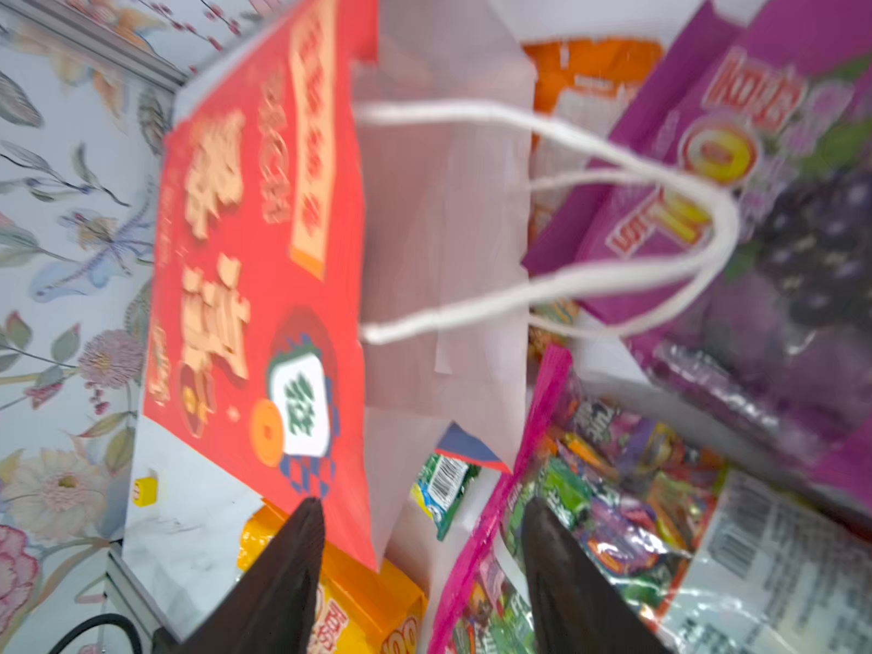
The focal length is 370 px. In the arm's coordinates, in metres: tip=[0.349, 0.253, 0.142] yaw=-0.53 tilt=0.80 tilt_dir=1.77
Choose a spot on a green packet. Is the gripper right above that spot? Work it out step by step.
Green packet: at (445, 478)
Spot straight below the gripper: (549, 439)
Offset right in the picture ≈ -0.069 m
Offset up in the picture ≈ -0.033 m
Picture right, in the arm's axes = (cos(yaw), sin(yaw)) = (cos(-0.53), sin(-0.53)) = (0.863, -0.506)
Picture up, in the arm's axes = (-sin(yaw), cos(yaw)) = (0.506, 0.863)
Move = offset right · picture right + offset up · picture up = -0.069 · (0.863, -0.506) + (-0.033) · (0.506, 0.863) = (-0.076, 0.006) m
Target = tip + move = (0.349, 0.253) + (-0.076, 0.006) = (0.273, 0.259) m
Length of the move = √((-0.076)² + 0.006²) = 0.076 m
Lined up (within 0.02 m)? 0.076 ≥ 0.02, so no
